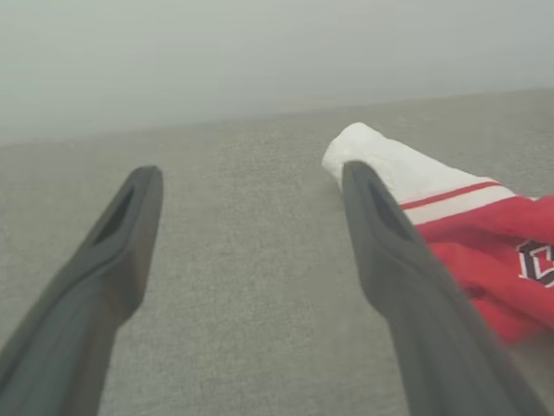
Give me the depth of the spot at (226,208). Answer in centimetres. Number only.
33.6
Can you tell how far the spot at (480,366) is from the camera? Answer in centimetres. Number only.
6.4
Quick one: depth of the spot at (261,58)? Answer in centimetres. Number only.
56.7
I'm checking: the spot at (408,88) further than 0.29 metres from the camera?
Yes
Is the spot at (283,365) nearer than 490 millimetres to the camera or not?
Yes
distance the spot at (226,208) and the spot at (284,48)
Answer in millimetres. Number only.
309
